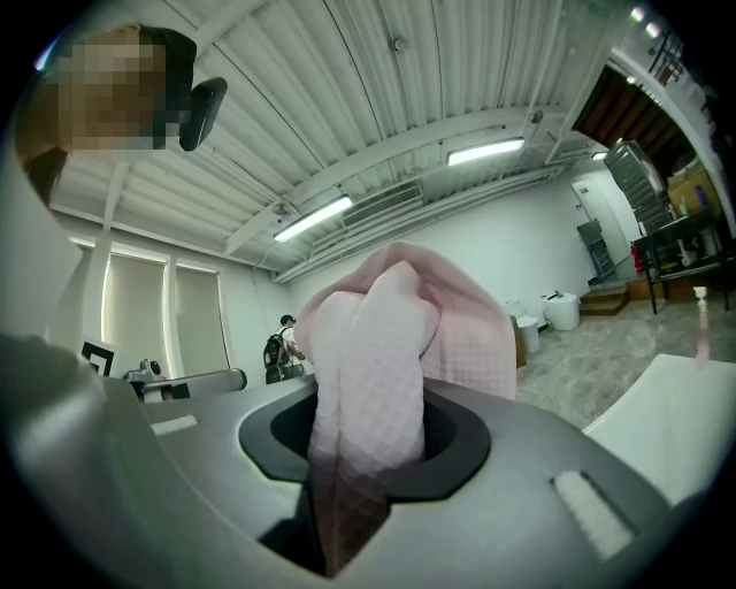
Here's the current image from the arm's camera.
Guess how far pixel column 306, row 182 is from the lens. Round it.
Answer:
70 in
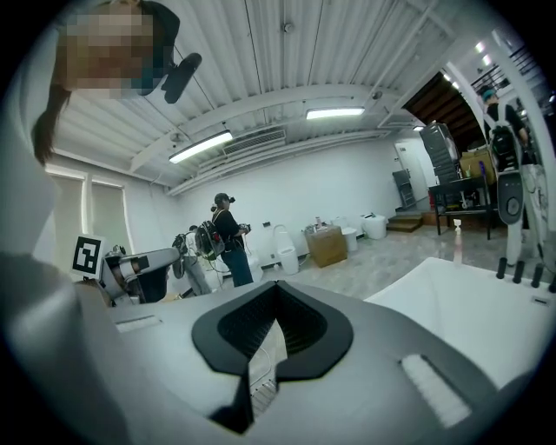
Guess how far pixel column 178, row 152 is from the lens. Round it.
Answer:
66 in
